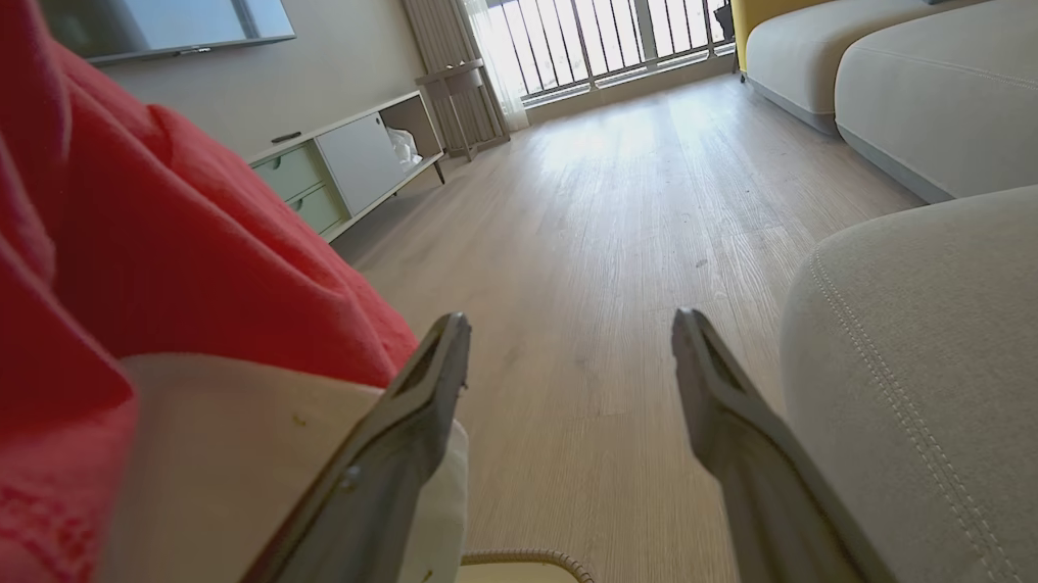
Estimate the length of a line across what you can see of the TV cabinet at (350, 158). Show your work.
Physical size ≈ 33.8 cm
Opposite edges: (333, 125), (375, 206)
Apparent size = sqrt((375 - 333)^2 + (206 - 125)^2) = 91 px
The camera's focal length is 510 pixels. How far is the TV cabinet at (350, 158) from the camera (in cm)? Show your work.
Depth = focal length * physical size / apparent size = 510 * 33.8 / 91 = 189.4 cm
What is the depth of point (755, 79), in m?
2.32
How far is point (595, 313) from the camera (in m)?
1.10
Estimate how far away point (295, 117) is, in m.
2.19
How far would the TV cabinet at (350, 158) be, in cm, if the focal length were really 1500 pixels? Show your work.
Depth = focal length * physical size / apparent size = 1500 * 33.8 / 91 = 557.1 cm
